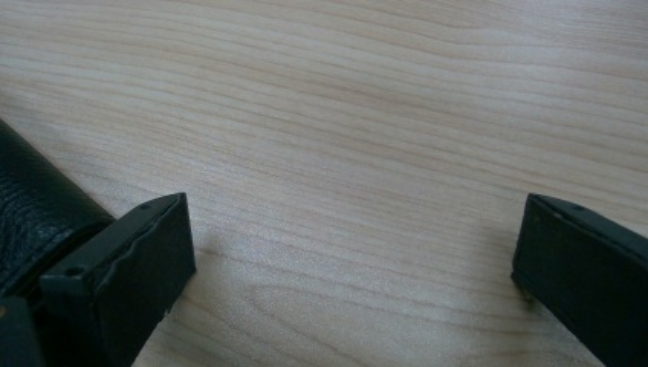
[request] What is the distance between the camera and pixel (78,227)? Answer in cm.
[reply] That's 8.2 cm.
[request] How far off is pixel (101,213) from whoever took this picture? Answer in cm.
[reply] 8.9 cm from the camera.
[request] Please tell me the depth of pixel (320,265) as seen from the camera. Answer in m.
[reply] Pixel (320,265) sits about 0.097 m away.
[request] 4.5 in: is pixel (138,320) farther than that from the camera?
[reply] nope
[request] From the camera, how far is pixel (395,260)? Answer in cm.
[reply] 9.7 cm.
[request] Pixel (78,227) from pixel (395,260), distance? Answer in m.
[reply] Estimated: 0.084 m.
